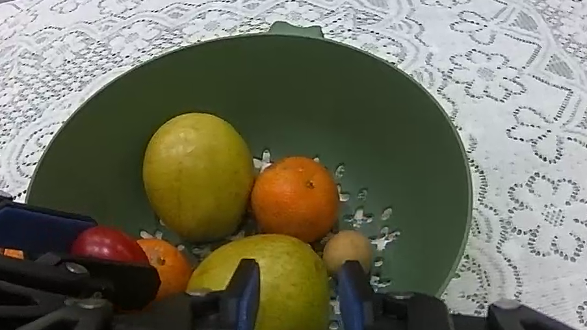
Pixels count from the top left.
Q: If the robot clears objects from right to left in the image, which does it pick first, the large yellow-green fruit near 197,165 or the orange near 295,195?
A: the orange
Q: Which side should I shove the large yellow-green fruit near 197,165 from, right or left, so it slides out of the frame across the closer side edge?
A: right
